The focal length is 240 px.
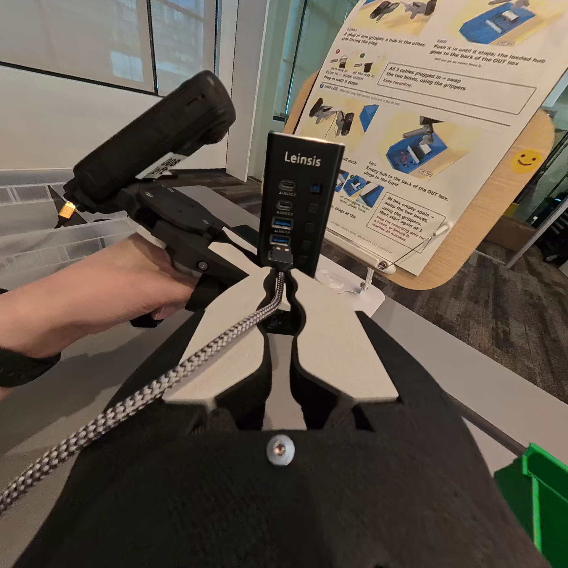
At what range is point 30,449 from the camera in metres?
0.207

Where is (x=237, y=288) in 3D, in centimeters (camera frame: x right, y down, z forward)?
(-2.1, 0.2, 10.8)

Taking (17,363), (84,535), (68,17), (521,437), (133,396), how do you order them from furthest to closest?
(68,17) → (521,437) → (17,363) → (133,396) → (84,535)

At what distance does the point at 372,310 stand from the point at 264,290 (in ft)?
1.336

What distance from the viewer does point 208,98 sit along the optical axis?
0.459 feet

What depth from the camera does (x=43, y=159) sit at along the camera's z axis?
2024 millimetres

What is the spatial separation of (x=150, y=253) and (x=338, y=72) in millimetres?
389

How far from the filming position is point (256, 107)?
309.6cm

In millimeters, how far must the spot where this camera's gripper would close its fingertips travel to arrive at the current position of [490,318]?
2501

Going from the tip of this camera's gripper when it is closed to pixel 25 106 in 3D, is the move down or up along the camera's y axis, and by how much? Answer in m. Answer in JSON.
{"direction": "up", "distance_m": 1.340}

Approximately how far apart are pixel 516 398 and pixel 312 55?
16.482 feet

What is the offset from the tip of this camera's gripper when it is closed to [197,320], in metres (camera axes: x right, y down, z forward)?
(-0.032, 0.021, -0.054)

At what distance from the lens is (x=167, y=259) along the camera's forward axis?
0.174m

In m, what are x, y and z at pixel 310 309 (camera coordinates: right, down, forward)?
(0.011, 0.010, 0.096)

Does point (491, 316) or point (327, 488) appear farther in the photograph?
point (491, 316)

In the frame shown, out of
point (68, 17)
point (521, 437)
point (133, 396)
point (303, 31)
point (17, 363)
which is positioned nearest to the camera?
point (133, 396)

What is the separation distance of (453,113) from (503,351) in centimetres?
200.4

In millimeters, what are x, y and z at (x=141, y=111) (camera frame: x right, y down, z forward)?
(-1419, -1719, 2369)

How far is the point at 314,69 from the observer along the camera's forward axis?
152.92 inches

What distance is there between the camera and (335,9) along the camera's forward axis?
359.7 centimetres

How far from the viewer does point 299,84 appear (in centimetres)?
382.2

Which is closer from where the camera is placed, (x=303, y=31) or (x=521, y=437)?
(x=521, y=437)

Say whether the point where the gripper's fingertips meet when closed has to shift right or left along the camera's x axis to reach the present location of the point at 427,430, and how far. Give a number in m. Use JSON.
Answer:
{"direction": "right", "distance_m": 0.036}

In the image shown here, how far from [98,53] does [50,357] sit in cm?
304.5

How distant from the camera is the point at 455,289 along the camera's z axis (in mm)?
2217

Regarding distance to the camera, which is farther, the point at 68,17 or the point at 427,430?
the point at 68,17

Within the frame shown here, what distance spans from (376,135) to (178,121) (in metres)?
0.292
